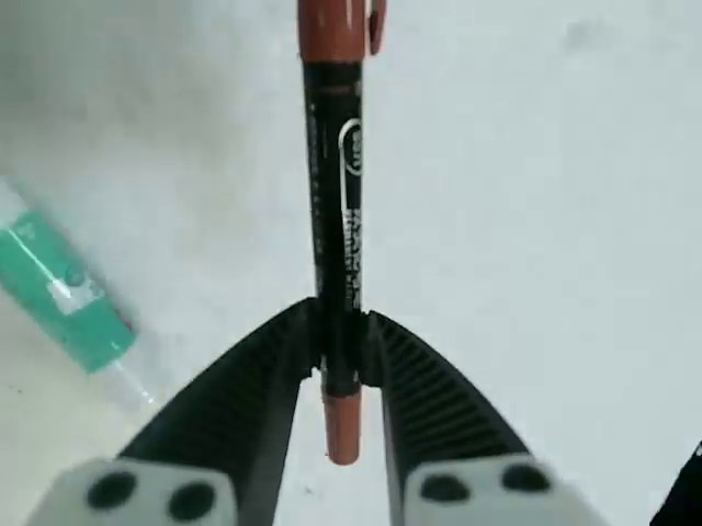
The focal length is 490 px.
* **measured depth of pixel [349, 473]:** 0.242 m
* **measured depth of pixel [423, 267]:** 0.230 m
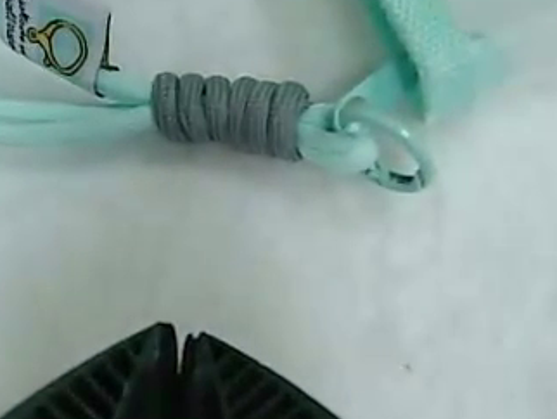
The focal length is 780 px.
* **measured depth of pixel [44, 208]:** 0.180 m
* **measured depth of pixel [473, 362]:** 0.152 m
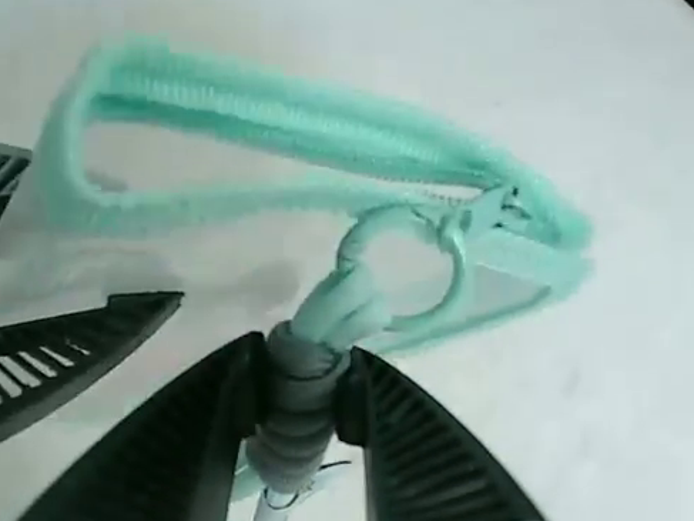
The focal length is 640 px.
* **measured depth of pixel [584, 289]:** 0.357 m
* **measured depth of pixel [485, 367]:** 0.341 m
